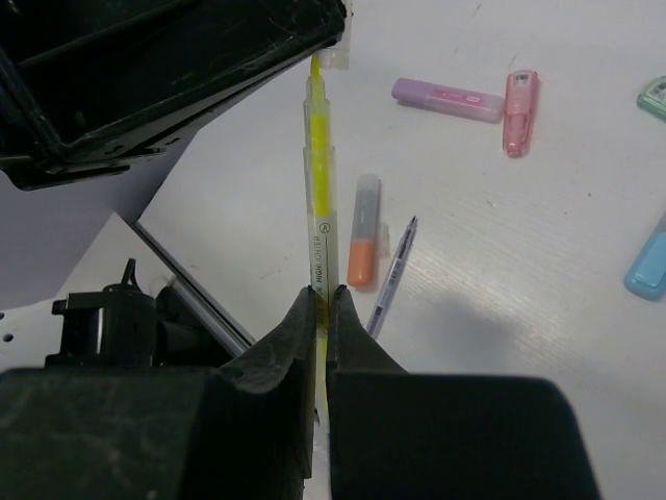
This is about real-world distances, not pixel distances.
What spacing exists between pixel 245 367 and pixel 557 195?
335mm

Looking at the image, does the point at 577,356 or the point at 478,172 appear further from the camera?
the point at 478,172

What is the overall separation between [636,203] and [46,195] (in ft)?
2.208

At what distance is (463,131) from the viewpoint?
1.312 feet

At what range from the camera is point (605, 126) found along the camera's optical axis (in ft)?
1.116

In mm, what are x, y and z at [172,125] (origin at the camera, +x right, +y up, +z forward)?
(-50, 36, 120)

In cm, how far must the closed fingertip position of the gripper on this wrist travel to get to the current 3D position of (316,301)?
1.8

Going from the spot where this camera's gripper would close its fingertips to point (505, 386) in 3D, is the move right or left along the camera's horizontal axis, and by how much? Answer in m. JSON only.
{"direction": "right", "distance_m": 0.019}

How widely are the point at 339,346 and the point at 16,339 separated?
1.129ft

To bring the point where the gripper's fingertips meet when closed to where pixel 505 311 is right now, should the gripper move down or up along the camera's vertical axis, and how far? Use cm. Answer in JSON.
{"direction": "down", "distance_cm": 3.3}

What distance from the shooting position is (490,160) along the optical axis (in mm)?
377

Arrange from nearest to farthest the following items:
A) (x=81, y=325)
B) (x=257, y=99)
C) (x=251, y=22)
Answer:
(x=251, y=22)
(x=81, y=325)
(x=257, y=99)

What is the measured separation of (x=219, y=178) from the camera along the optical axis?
0.543 metres

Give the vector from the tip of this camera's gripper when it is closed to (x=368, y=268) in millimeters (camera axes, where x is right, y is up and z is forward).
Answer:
(31, -1, 237)

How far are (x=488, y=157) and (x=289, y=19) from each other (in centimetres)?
31.3

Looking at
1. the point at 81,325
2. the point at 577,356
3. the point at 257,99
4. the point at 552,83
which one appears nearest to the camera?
the point at 577,356

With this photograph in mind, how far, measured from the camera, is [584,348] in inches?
11.68

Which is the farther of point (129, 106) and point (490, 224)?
point (490, 224)

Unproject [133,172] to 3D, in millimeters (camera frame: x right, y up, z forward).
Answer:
(-318, 114, 619)

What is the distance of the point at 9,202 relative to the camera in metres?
0.523

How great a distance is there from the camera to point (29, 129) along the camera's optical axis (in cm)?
10.2

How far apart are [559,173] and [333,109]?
262 mm

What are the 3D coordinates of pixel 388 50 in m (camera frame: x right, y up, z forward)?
(0.055, 0.232, 0.480)

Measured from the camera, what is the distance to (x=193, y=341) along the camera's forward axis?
0.428 metres

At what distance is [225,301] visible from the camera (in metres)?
0.469

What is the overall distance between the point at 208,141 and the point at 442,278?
396 mm
